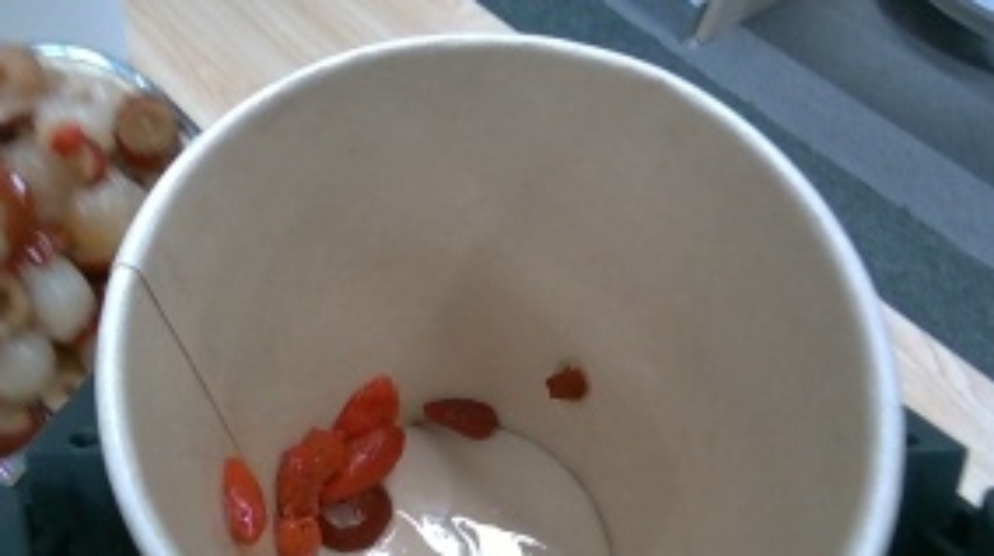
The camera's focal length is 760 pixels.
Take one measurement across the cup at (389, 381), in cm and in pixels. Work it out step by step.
Physical size ≈ 7.2 cm
Opposite edges: (96, 381), (890, 381)
Size in the image = 890 - 96 = 794 px
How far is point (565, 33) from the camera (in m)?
1.520
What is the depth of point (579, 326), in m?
0.129
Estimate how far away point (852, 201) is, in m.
1.303
